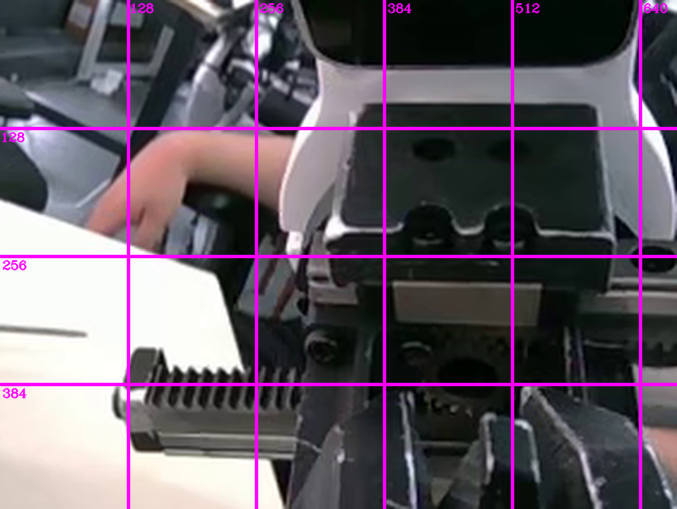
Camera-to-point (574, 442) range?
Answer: about 0.076 metres
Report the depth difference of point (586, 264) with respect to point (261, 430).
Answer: about -0.034 metres
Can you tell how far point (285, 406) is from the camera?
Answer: about 0.148 metres
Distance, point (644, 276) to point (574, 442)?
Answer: about 0.061 metres
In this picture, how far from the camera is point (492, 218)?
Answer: about 0.115 metres
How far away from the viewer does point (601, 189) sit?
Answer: about 0.118 metres
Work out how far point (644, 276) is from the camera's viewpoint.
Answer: about 0.130 metres
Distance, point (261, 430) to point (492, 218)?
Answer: about 0.056 metres
